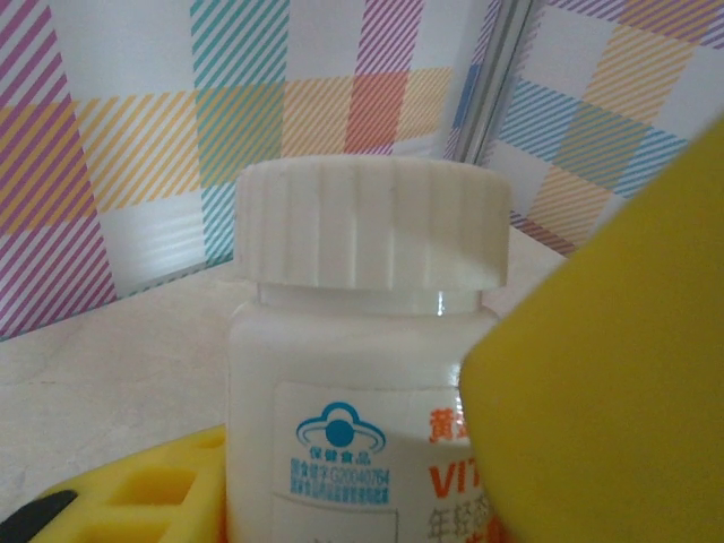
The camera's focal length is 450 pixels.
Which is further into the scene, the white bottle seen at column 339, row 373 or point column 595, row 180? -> Point column 595, row 180.
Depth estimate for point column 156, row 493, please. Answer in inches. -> 2.6 inches.
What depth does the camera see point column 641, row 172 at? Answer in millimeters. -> 537 millimeters.
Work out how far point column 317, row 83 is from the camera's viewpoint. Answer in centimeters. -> 42.9 centimeters.
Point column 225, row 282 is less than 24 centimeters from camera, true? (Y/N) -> N.
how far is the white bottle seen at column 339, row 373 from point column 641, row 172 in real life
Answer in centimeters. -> 61.7 centimeters.
